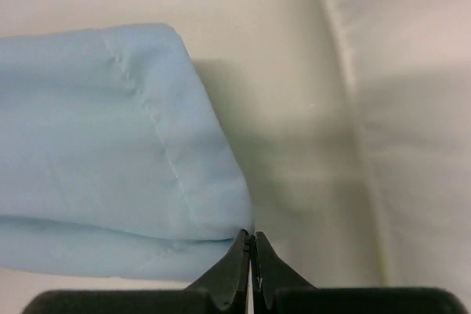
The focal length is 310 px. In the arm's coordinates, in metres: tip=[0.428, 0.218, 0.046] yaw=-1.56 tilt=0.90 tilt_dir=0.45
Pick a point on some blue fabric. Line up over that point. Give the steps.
Blue fabric: at (94, 117)
Going straight down, the gripper lands at: (292, 221)
Offset right in the picture ≈ -0.099 m
Offset up in the picture ≈ 0.065 m
Picture right, in the arm's axes = (cos(yaw), sin(yaw)) = (cos(-1.56), sin(-1.56)) = (0.011, -1.000)
Picture up, in the arm's axes = (-sin(yaw), cos(yaw)) = (1.000, 0.011)
Move = offset right × picture right + offset up × picture up = -0.099 × (0.011, -1.000) + 0.065 × (1.000, 0.011) = (0.064, 0.100) m
Target = tip + move = (0.428, 0.218) + (0.064, 0.100) = (0.492, 0.318) m
Distance to move = √(0.064² + 0.100²) = 0.119 m
Lined up already (within 0.02 m)? 0.119 ≥ 0.02, so no
